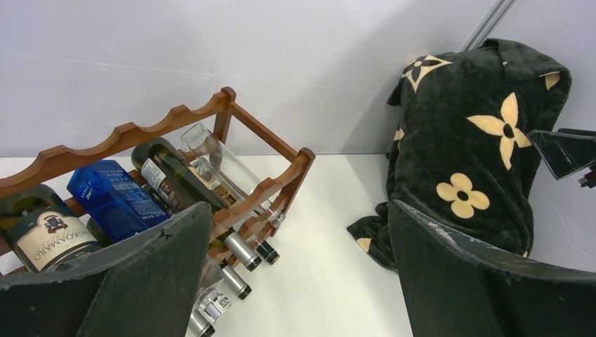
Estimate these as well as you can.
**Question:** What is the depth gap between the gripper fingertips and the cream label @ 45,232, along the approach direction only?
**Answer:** about 3.7 inches

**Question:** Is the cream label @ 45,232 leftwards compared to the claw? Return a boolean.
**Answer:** true

